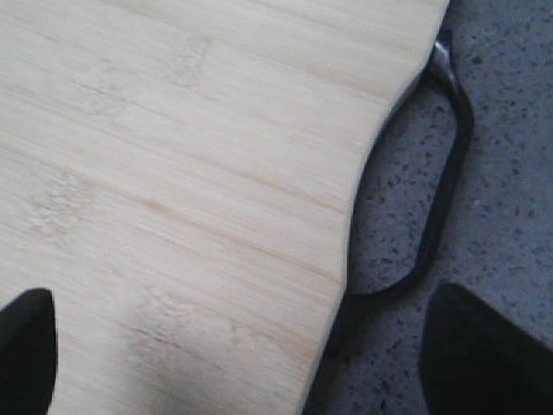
Operator: Say the depth of the spot at pixel (487, 373).
Robot: 93 millimetres.
Operator: Estimate the true distance between the spot at pixel (251, 55) and the spot at pixel (222, 168).
Robot: 41 millimetres.
Operator: What is the depth value of the spot at pixel (32, 132)?
Robot: 184 millimetres.
Operator: What depth does the camera see the spot at pixel (251, 55) at?
Robot: 196 millimetres.
Operator: The spot at pixel (210, 168) is how far from the camera?
Robot: 181 millimetres.
